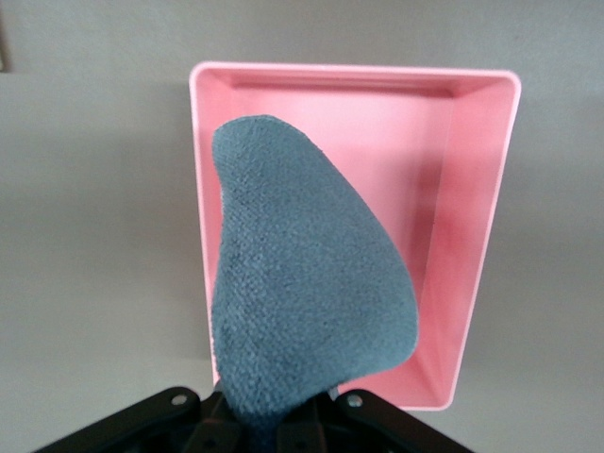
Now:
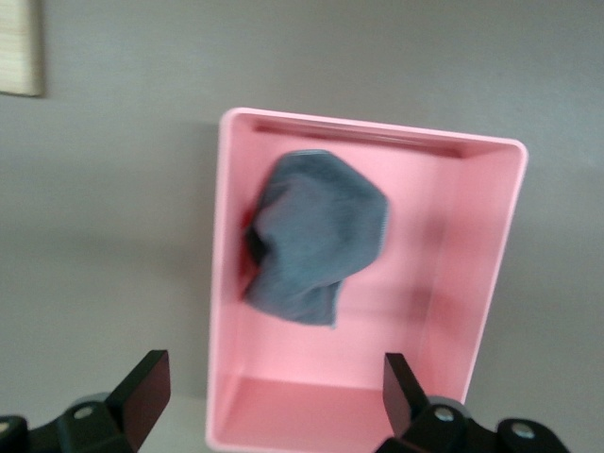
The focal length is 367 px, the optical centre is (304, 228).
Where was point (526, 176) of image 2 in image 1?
[525, 111]
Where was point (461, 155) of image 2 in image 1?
[453, 94]
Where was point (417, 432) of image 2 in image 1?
on the gripper
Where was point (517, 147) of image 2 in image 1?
[510, 79]
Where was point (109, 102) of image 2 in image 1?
[77, 70]
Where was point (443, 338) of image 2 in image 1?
[442, 285]
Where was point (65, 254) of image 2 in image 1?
[60, 231]
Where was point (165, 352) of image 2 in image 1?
on the gripper
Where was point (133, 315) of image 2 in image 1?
[135, 286]
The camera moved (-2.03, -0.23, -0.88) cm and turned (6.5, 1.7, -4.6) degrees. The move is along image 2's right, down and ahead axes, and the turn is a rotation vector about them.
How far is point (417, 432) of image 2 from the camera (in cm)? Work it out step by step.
Match in image 1: it moves with the camera, so can't triangulate
Depth by eye ≈ 9.7 cm
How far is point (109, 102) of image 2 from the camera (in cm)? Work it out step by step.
Match in image 1: (77, 70)
Lens distortion: small
Corrected for the turn = (77, 70) rotated by (-6.5, -1.7, 4.6) degrees = (84, 98)
Disparity in x = 84 - 109 = -25 px
Pixels from centre = 84 - 304 = -220 px
Depth = (focal length · move right - pixels from centre · move ahead) / disparity = (367 · (-2.03) - (-220) · (-0.88)) / (-25) = (-745.01 - 193.6) / (-25) = -938.61 / (-25) = 37.5 cm
